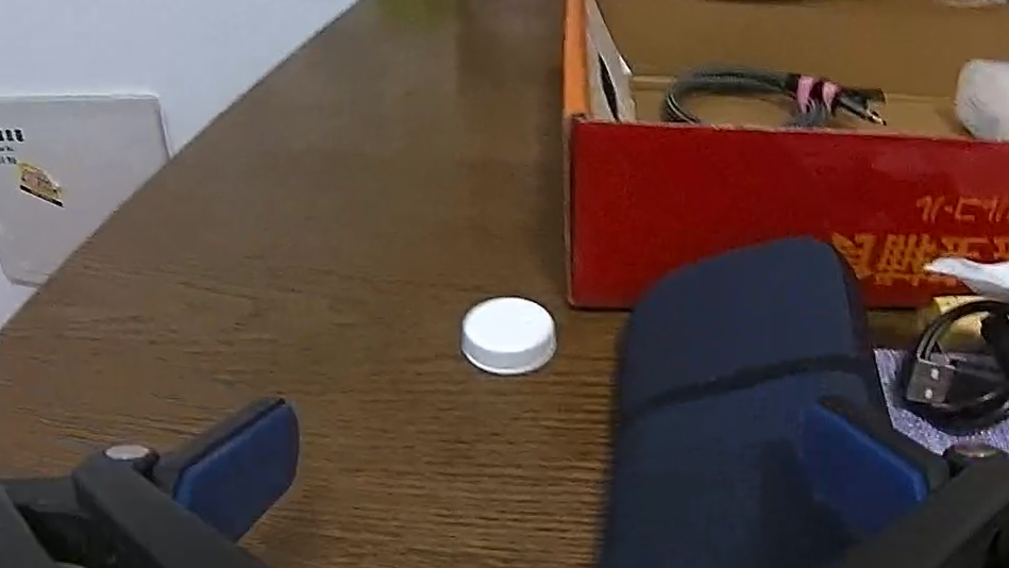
### In the real world, how wide is the white cap located at x=507, y=333? Tell me briefly.
3.0 cm, roughly.

